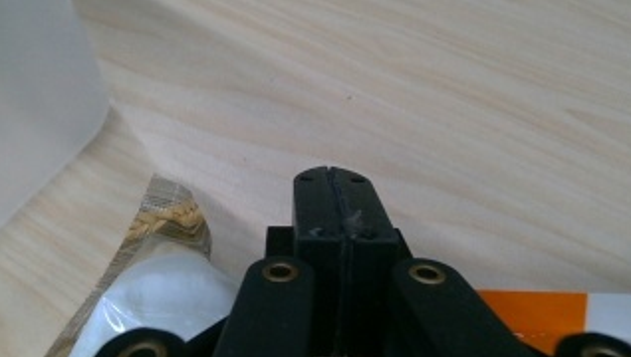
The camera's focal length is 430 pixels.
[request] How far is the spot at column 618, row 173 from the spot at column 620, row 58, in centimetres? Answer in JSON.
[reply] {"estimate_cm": 6.1}
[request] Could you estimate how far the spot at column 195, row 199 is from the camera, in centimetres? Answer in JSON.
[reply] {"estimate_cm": 15.3}
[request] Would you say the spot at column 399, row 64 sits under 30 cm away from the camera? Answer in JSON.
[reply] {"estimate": true}
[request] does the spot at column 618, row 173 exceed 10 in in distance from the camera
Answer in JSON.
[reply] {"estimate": false}
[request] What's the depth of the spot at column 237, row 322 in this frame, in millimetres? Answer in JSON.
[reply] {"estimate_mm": 60}
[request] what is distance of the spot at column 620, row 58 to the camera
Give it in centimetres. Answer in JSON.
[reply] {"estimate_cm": 19.5}
